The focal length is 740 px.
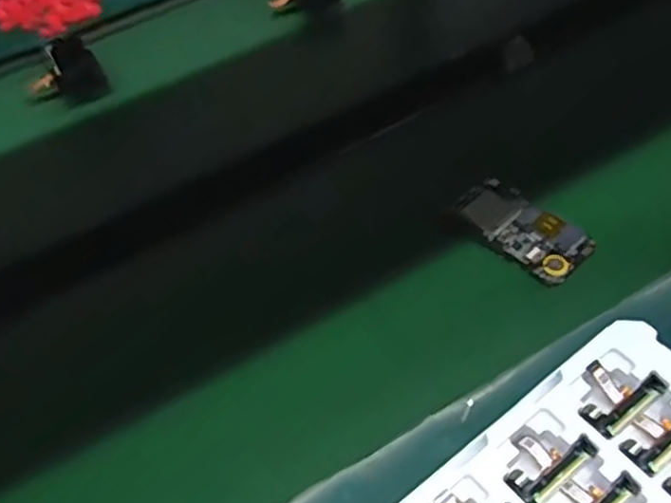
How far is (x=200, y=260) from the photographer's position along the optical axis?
27.21 inches

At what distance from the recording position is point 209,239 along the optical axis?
27.23 inches

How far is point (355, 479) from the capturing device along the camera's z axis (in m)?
0.52

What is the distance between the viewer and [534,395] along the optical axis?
0.54 meters

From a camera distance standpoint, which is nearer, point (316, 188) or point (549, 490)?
point (549, 490)

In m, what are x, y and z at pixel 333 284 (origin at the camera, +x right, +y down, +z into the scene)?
(0.000, 0.034, 0.691)

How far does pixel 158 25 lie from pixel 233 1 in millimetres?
93

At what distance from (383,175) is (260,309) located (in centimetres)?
16.8

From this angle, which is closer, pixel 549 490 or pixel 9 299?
pixel 549 490

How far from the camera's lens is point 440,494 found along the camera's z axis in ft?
1.60

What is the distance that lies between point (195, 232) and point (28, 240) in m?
0.15

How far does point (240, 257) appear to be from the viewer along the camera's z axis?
0.69 m

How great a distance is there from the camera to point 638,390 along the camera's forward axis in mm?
528

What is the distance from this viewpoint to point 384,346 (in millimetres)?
687

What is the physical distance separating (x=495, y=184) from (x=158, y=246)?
31.9cm

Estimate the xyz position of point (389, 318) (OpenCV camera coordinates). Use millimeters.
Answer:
(52, 65, 686)

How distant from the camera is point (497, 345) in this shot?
66.6cm

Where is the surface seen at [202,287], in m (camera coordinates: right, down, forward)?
(-0.120, 0.036, 0.691)

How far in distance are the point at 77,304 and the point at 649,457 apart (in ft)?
1.61

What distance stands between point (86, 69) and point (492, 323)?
0.53 meters
